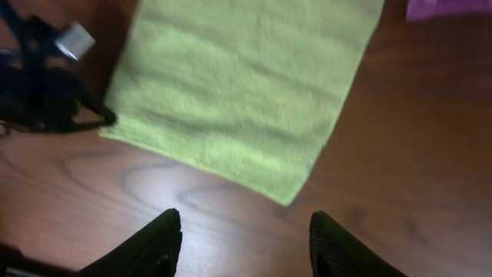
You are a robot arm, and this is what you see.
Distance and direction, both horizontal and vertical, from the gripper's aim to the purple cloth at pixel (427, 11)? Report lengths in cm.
right 22 cm, up 9 cm

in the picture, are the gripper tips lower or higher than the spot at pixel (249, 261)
higher

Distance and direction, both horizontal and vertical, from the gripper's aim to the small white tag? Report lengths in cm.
left 20 cm, up 5 cm

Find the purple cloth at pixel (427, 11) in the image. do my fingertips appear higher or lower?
lower

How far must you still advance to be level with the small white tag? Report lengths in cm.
about 23 cm

